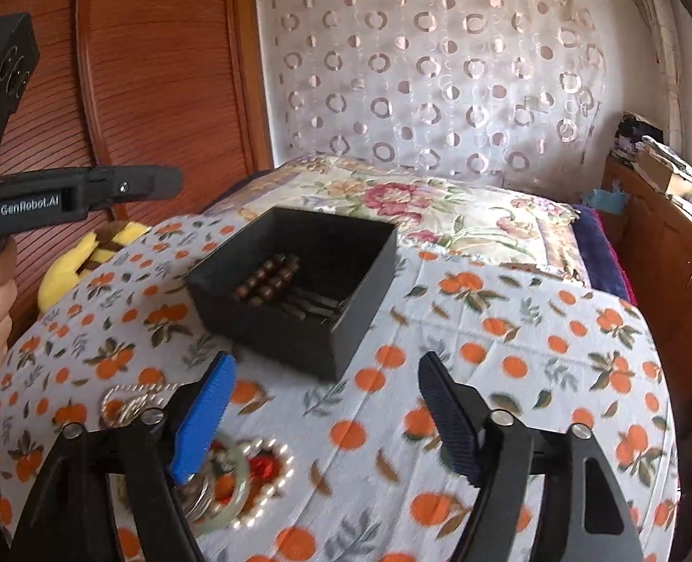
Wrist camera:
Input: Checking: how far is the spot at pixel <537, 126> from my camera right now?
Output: 143 cm
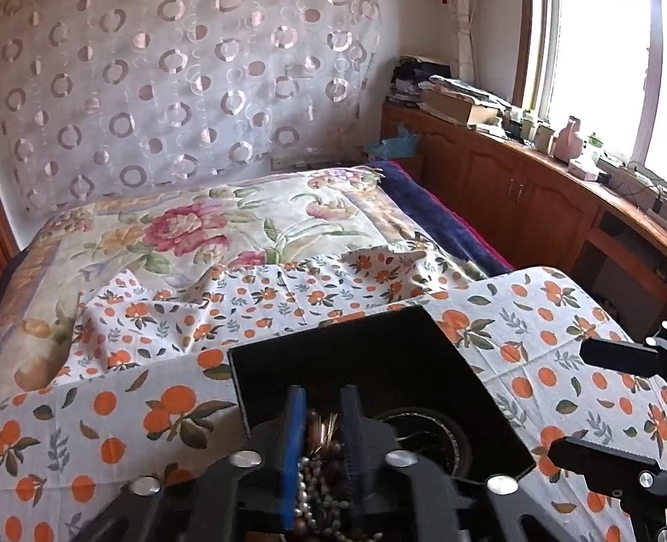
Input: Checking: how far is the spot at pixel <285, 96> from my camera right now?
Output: 174 cm
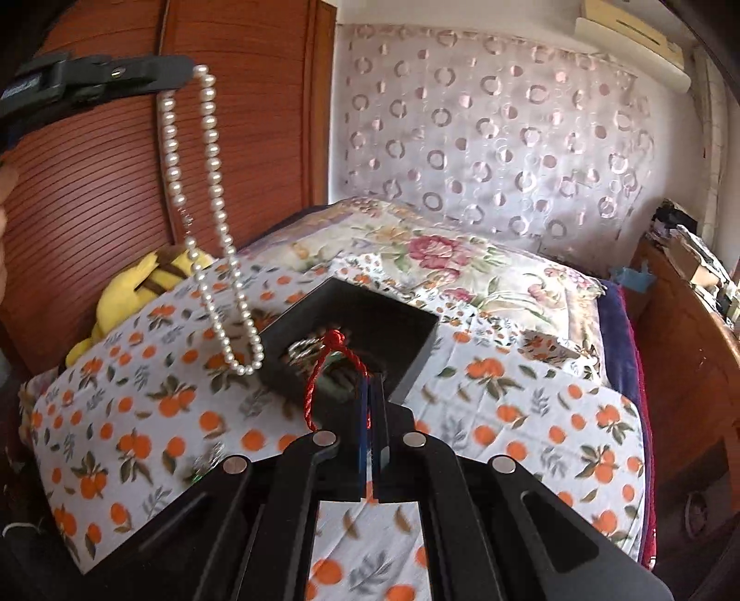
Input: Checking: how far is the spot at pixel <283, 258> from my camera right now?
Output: 87 cm
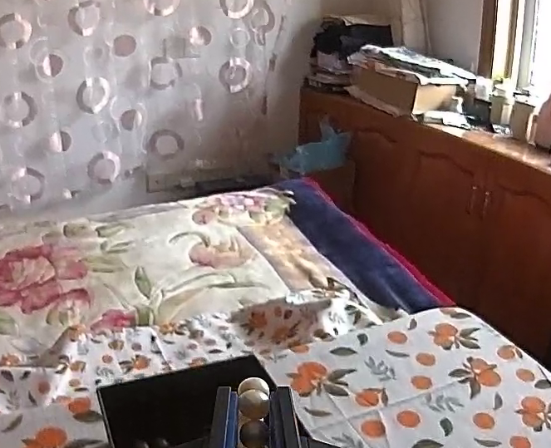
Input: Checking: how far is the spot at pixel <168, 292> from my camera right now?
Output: 107 cm
